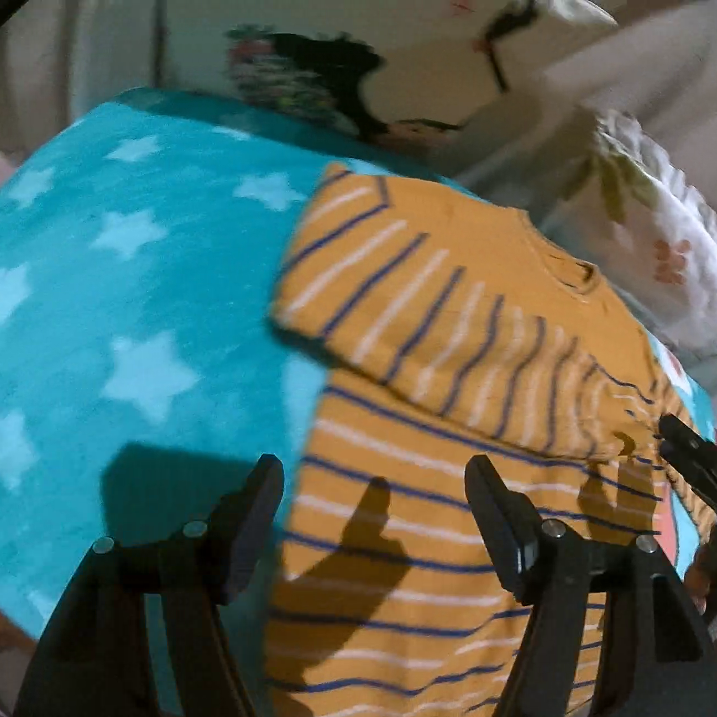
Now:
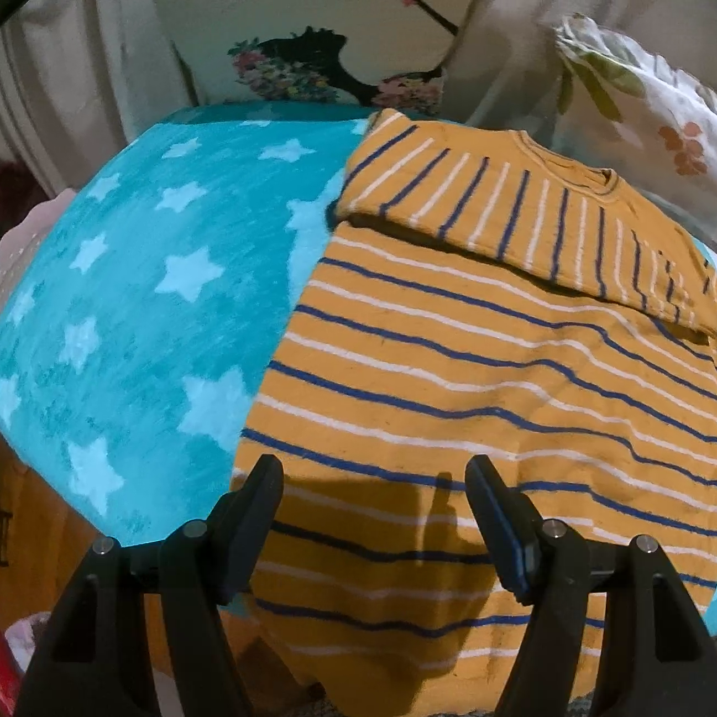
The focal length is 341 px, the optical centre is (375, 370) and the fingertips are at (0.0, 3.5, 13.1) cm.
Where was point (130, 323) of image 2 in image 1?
[75, 437]
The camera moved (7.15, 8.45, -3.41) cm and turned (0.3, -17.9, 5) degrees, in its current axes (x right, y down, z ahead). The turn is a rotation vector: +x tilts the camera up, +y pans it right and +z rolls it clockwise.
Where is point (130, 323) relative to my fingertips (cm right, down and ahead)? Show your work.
In image 1: (75, 437)
Lens distortion: too large to triangulate
Depth ≈ 20.5 cm
Right of the camera ≈ -18.3 cm
Down from the camera ≈ -3.5 cm
Offset = (right, down, depth) − fingertips = (-18.3, -3.5, 20.5) − (0.0, 3.5, 13.1) = (-18.3, -7.0, 7.4) cm
Between the fingers? no
